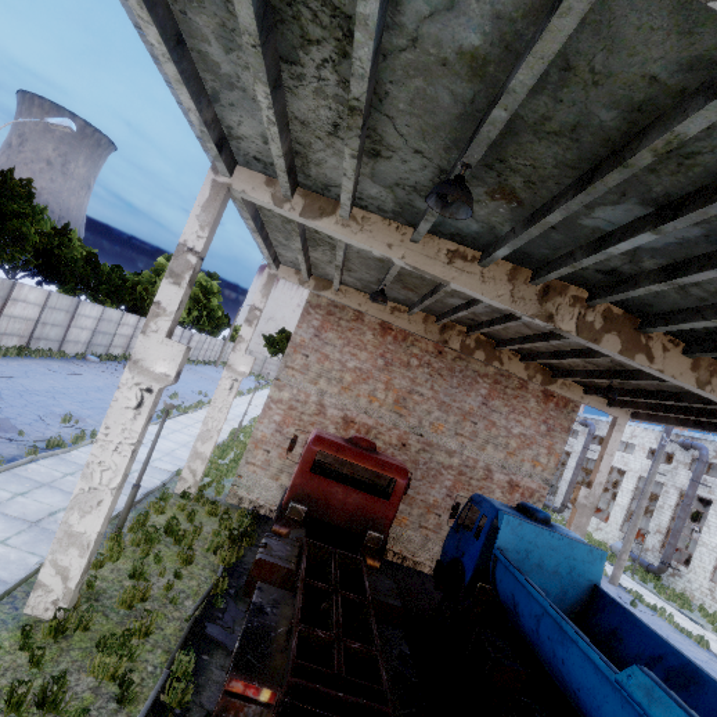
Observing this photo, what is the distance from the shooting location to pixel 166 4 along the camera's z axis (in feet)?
14.1

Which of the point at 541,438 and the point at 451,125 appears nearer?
the point at 451,125

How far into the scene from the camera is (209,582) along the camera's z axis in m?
9.88

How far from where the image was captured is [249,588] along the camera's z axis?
8.63m

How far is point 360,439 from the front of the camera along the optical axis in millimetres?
11921

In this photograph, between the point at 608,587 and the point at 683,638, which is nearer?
the point at 683,638

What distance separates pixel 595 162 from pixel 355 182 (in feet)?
10.1

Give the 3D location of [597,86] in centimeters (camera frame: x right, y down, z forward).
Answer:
(194, -219, 358)

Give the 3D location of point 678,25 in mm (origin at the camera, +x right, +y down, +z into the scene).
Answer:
(2105, -2176, 2894)

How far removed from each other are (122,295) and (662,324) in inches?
1559

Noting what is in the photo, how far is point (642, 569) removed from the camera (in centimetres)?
3110

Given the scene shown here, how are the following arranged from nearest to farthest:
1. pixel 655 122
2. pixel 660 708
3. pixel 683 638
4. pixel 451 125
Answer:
pixel 655 122
pixel 451 125
pixel 660 708
pixel 683 638

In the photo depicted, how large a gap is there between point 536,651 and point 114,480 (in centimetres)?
847

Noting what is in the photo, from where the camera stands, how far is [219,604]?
899 cm

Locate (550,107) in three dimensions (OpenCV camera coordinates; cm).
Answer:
(173, -224, 398)

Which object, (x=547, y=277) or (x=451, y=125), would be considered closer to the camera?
(x=451, y=125)

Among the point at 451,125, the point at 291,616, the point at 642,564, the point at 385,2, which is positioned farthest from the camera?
the point at 642,564

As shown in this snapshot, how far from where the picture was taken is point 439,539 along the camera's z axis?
15.4m

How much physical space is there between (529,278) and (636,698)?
20.6ft

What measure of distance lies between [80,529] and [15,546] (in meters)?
2.72

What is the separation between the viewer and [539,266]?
7.68 metres

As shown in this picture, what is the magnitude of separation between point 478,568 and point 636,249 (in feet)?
27.0

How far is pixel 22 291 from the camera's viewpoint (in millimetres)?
23583
